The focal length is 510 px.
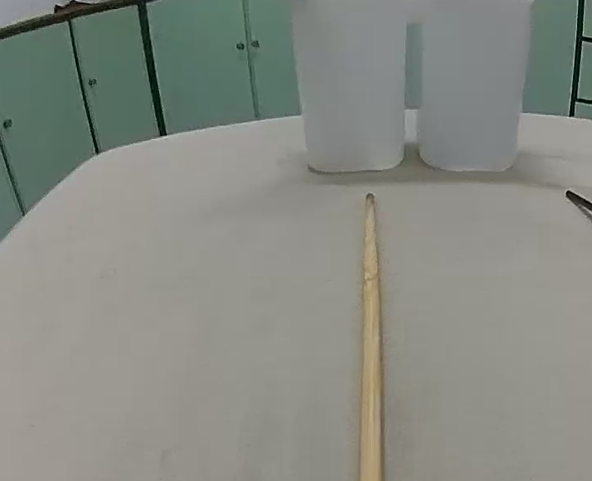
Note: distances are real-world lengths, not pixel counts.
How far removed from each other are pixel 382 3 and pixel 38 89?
1.586 meters

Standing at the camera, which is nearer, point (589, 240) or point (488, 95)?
point (589, 240)

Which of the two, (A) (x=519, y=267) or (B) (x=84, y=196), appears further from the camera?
(B) (x=84, y=196)

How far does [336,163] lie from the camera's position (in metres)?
0.339

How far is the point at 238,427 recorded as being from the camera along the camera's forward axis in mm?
151

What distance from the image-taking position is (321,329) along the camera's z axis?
19.0cm

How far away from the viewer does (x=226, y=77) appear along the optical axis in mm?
2031

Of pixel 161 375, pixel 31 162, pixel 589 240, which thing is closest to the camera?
pixel 161 375

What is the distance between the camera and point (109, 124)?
190.4cm

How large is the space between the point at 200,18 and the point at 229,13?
0.131 metres

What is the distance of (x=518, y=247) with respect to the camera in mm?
231

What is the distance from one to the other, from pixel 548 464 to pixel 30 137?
1731 millimetres

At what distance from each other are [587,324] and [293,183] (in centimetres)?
20.6

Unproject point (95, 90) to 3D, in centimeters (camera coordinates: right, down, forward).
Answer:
(-76.6, -60.9, 180.2)

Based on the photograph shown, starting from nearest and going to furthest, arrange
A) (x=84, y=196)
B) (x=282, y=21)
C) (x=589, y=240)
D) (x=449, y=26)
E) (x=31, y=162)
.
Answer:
(x=589, y=240) → (x=449, y=26) → (x=84, y=196) → (x=31, y=162) → (x=282, y=21)

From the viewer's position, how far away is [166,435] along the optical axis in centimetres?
15.3

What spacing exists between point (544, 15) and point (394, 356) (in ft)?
5.728

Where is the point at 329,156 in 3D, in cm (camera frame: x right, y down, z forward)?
(2.1, -5.7, 33.8)

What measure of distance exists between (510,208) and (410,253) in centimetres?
7.9

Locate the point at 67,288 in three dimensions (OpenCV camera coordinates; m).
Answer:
(-0.123, 0.019, 0.255)

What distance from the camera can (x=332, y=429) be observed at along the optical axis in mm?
145

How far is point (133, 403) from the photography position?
0.168 meters

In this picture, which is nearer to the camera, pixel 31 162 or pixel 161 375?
pixel 161 375
